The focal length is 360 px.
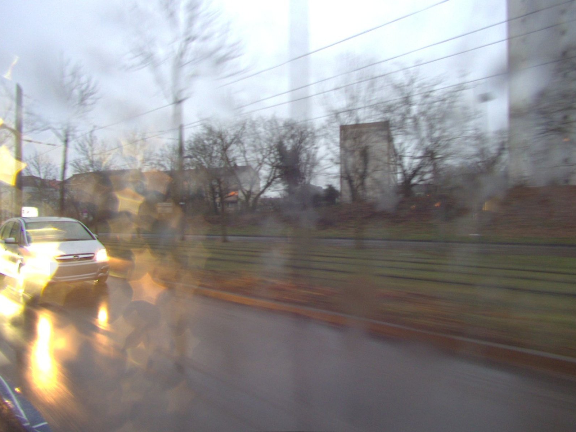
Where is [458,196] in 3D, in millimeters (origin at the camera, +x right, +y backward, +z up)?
(12880, -26792, 1417)

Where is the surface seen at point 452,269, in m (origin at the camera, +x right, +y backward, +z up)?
(4.28, -9.25, -1.36)

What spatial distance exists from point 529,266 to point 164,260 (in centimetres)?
1145

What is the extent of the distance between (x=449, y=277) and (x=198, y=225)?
38424 millimetres

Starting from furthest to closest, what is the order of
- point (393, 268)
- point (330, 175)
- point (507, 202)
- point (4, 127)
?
1. point (330, 175)
2. point (507, 202)
3. point (4, 127)
4. point (393, 268)

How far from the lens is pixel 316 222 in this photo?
32557 millimetres

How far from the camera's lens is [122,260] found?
1255 cm

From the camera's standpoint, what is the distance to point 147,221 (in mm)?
52998

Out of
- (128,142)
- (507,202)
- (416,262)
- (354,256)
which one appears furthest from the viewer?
(128,142)

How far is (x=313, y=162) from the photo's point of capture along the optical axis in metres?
33.4

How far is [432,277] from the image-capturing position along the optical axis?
7891mm

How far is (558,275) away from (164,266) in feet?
33.3

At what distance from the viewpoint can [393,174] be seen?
104 ft

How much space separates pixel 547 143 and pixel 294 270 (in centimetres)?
5178

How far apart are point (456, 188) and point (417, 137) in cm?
605

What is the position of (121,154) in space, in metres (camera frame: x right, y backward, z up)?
(-13.68, -29.88, 4.87)

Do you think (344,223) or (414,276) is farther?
(344,223)

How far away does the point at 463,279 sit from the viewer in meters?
7.58

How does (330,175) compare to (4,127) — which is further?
(330,175)

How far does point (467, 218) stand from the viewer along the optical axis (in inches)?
958

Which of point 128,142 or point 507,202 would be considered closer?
point 507,202

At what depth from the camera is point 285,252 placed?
619 inches

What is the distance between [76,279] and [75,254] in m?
0.58
